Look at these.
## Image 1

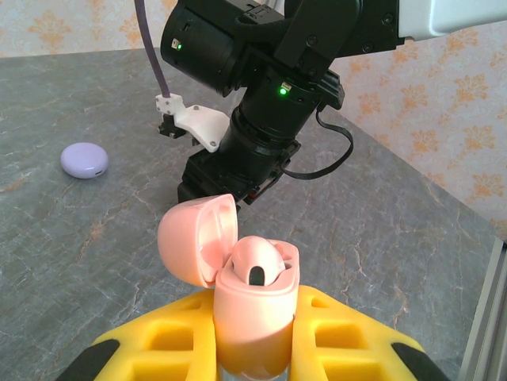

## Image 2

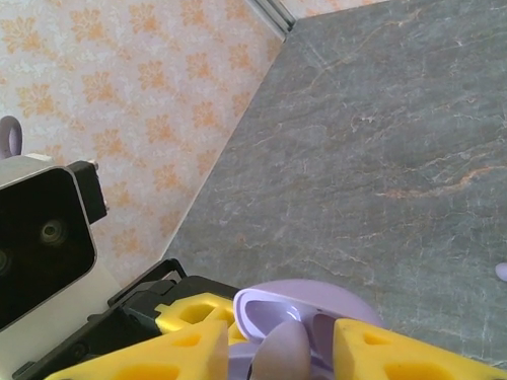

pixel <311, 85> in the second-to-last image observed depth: 8.6 in
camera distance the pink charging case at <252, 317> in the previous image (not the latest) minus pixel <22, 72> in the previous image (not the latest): -15.0 in
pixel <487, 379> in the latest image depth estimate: 2.4 in
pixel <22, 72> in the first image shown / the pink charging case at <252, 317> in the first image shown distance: 21.3 in
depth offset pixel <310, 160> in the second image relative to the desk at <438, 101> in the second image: 4.2 in
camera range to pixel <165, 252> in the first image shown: 3.1 in
